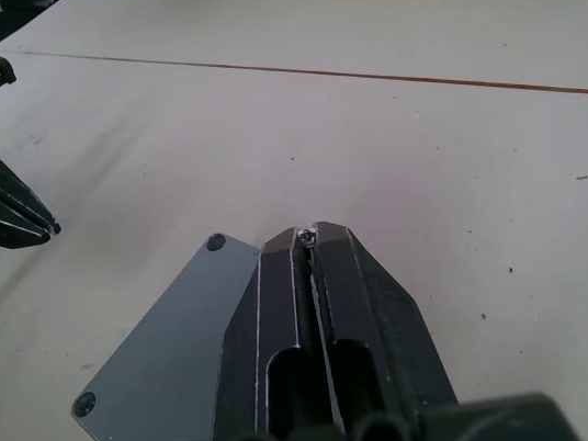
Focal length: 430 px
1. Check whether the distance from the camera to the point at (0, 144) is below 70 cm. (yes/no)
yes
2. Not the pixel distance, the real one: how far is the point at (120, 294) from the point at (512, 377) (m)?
0.170 m
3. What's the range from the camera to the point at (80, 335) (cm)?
19.5 cm
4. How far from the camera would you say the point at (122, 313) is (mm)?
199 mm
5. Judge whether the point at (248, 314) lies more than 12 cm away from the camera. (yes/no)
no
